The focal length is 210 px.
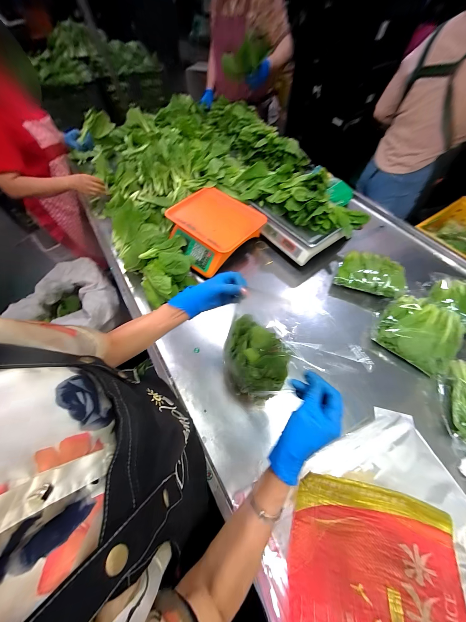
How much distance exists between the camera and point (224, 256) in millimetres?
686

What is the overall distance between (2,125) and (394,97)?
5.492 ft

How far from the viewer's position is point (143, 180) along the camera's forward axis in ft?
3.155

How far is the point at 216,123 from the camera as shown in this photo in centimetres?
131.9

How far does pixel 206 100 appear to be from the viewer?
56.66 inches

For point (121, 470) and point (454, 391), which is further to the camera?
point (454, 391)

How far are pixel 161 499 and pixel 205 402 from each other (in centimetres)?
33.6

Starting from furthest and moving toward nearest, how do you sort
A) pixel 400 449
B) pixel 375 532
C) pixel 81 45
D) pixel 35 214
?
pixel 81 45
pixel 35 214
pixel 400 449
pixel 375 532

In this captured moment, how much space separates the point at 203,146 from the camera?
3.073 ft

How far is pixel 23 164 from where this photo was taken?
0.875 meters

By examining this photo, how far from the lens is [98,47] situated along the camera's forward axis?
1597 millimetres

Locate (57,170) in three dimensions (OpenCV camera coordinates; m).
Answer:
(-0.834, -0.666, 0.982)

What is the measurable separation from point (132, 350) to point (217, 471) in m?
0.334

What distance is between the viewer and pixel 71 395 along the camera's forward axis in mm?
204

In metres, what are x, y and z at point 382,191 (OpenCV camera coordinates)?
(0.760, -0.608, 1.050)

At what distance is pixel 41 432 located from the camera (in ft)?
0.561

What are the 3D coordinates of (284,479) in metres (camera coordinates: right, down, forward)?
(0.066, 0.216, 0.266)

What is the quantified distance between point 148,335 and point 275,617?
1.740 feet

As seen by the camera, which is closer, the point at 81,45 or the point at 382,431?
the point at 382,431

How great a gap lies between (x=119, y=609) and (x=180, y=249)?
0.721 metres

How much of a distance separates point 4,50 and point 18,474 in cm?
135.0

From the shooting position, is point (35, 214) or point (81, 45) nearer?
point (35, 214)

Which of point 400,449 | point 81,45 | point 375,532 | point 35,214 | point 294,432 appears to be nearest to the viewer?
point 294,432
